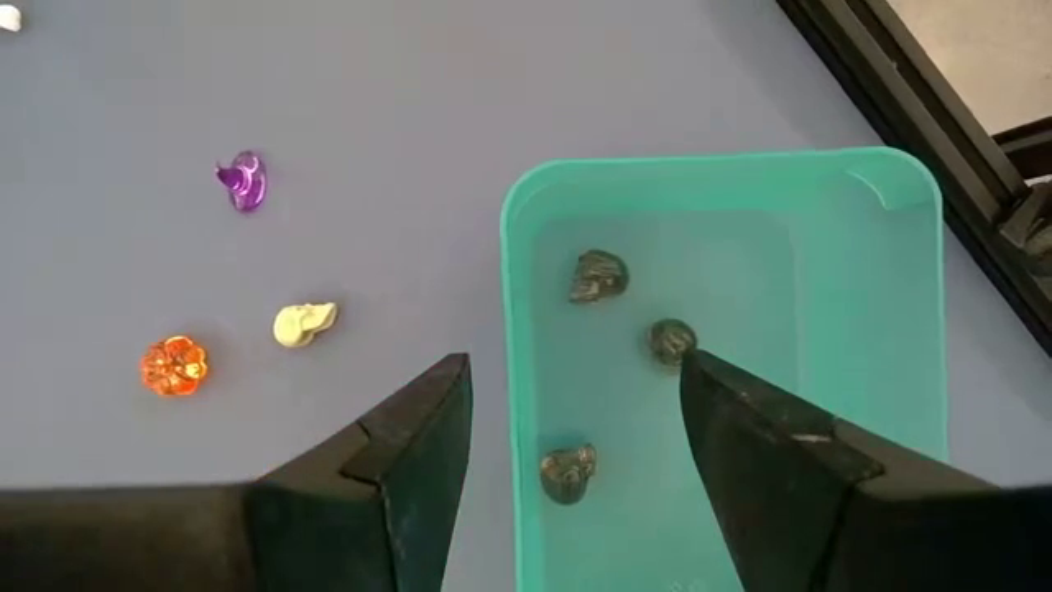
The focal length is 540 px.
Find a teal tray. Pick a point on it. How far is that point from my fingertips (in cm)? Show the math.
Where the fingertips would meet: at (575, 386), depth ≈ 10.9 cm
Teal tray: at (779, 245), depth ≈ 21.3 cm
Forward = object depth - fingertip depth = 21.3 - 10.9 = 10.4 cm
Right of the fingertips ≈ 9.2 cm
Down from the fingertips ≈ -3.8 cm
Distance = √(forward² + right² + down²) = √(10.4² + 9.2² + (-3.8)²) = 14.4 cm
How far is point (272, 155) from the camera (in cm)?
21.7
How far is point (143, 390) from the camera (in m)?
0.22
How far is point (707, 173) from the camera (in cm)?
16.9
